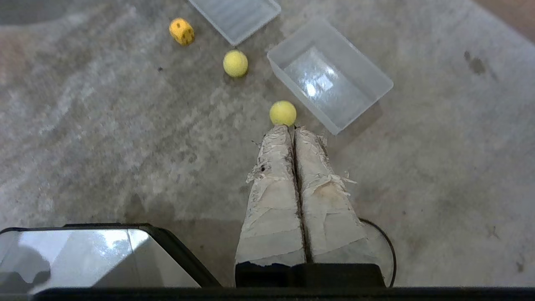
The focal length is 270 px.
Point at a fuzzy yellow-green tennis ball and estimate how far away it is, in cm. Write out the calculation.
Pixel: (235, 61)
Edges: (235, 50), (235, 77)
Span in pixels = 77 - 50 = 27 px
True span ≈ 6.8 cm
Distance from the camera = focal length · true span / span in pixels = 270 · 6.8 / 27 = 68.0 cm
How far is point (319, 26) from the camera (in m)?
0.72
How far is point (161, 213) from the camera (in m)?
0.67
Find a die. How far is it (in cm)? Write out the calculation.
Pixel: (181, 30)
Edges: (174, 39), (189, 24)
Span in pixels = √((189 - 174)² + (39 - 24)²) = 21 px
True span ≈ 5.8 cm
Distance from the camera = focal length · true span / span in pixels = 270 · 5.8 / 21 = 74.6 cm
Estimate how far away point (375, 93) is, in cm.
70.0
